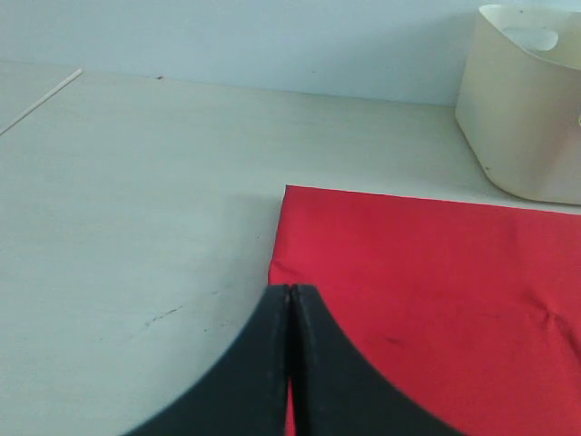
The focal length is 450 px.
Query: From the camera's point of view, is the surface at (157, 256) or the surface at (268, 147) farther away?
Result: the surface at (268, 147)
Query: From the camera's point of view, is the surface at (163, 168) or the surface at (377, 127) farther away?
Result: the surface at (377, 127)
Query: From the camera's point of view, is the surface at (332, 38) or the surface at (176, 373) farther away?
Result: the surface at (332, 38)
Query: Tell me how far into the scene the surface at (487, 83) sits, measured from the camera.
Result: 502 mm
